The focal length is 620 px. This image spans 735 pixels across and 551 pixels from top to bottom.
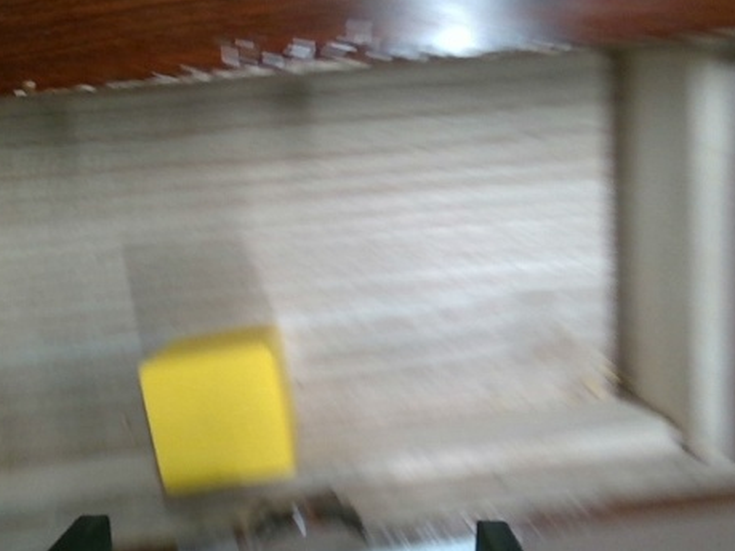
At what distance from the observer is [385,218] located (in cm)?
26.4

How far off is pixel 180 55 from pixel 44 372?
16.2 centimetres

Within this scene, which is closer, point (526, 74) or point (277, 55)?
point (277, 55)

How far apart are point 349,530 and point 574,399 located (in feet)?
0.401

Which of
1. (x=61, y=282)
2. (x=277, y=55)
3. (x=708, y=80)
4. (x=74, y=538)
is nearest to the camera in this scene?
(x=74, y=538)

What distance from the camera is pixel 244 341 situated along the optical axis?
227mm

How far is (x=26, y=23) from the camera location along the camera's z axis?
165 millimetres

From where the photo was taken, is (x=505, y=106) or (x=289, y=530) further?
(x=505, y=106)

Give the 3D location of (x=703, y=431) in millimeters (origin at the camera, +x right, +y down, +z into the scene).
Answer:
(128, 59, 237)

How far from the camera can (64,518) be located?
0.740 feet

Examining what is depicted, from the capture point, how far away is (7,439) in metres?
0.260

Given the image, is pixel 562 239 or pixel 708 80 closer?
pixel 708 80

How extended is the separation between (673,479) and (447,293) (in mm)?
111

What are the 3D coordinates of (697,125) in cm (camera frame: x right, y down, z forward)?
(11.7, -5.3, 22.7)

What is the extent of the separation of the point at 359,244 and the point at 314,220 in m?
0.021

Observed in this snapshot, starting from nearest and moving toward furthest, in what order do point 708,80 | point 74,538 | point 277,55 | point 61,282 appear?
point 74,538
point 277,55
point 708,80
point 61,282

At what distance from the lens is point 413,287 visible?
0.880 ft

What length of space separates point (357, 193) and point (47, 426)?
169 mm

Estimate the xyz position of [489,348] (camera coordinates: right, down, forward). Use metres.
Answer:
(0.053, 0.032, 0.274)

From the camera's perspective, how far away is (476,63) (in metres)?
0.259

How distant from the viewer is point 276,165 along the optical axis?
0.258m

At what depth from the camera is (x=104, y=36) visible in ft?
0.547

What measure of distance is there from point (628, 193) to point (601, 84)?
47mm
